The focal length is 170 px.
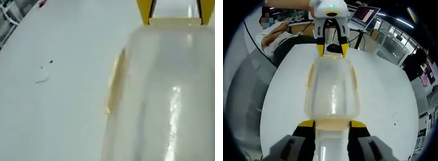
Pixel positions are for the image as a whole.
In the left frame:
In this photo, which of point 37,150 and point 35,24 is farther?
point 35,24

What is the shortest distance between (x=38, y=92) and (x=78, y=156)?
0.216 metres

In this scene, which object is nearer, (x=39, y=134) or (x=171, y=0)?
(x=39, y=134)

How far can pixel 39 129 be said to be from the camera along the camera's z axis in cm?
33.6

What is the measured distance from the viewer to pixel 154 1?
18.7 cm

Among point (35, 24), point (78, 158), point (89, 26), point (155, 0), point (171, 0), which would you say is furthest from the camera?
point (35, 24)

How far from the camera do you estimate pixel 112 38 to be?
383 mm

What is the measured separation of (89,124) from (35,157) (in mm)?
149

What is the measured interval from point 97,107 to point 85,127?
1.54 inches

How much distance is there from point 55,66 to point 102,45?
13.6 cm

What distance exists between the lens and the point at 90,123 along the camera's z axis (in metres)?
0.280

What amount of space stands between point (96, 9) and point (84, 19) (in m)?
0.052

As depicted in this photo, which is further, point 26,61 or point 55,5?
point 55,5

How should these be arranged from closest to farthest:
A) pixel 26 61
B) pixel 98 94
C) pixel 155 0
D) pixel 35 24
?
1. pixel 155 0
2. pixel 98 94
3. pixel 26 61
4. pixel 35 24

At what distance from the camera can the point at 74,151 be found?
267 mm

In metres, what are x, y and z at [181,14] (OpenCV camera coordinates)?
(0.153, -0.155, 0.341)

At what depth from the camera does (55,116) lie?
0.331 m

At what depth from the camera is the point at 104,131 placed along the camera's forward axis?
0.252 m

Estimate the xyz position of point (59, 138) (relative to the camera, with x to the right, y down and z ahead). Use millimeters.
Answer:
(-93, 99, 296)

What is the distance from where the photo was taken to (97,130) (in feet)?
0.874

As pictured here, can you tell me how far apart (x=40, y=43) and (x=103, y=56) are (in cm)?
31.5

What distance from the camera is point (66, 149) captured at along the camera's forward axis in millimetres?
277

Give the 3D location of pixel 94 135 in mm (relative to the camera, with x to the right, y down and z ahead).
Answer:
(-23, 86, 264)
